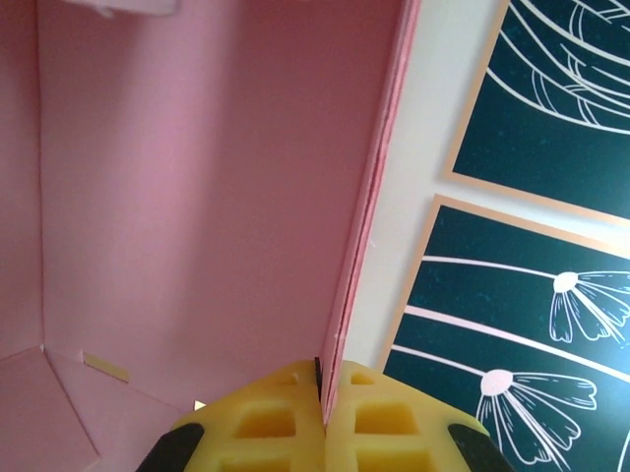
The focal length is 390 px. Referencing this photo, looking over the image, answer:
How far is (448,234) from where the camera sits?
19.50 inches

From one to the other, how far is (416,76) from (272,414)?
1.662 feet

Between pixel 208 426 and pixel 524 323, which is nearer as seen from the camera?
pixel 208 426

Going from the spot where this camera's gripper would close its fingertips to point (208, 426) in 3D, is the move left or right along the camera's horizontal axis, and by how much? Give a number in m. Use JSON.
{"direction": "left", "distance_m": 0.019}

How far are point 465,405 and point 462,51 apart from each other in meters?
0.449

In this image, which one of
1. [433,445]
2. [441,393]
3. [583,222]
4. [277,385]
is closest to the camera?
[433,445]

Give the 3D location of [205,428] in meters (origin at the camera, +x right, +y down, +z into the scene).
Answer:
(-0.018, 0.030, 0.062)

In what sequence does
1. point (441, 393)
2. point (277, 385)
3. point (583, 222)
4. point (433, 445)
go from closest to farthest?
point (433, 445), point (277, 385), point (583, 222), point (441, 393)

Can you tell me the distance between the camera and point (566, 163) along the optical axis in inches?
17.86

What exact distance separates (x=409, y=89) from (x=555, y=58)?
170 mm

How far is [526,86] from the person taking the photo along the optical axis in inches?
18.22

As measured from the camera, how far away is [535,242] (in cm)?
46.6

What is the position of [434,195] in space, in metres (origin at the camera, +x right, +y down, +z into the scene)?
(0.153, -0.058, 0.497)

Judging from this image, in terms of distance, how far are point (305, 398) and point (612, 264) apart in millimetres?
507

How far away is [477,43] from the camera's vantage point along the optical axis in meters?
0.475

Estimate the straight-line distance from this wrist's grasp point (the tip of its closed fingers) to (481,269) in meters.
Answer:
0.444

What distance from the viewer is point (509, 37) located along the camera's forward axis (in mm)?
465

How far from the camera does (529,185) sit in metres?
0.466

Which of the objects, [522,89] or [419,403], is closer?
[419,403]

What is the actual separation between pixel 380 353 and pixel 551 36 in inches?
17.44

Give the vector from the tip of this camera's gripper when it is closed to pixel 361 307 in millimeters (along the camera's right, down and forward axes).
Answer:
(62, 57, 437)

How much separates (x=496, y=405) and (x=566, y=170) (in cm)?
30.0

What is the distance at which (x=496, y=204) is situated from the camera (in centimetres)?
47.7

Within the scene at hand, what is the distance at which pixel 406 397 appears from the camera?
0.070 m

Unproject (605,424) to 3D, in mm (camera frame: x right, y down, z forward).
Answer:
(341, 216, 451)

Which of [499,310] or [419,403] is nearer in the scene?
[419,403]

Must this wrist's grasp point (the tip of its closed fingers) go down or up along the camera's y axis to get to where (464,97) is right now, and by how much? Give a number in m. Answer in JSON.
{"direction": "up", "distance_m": 0.212}
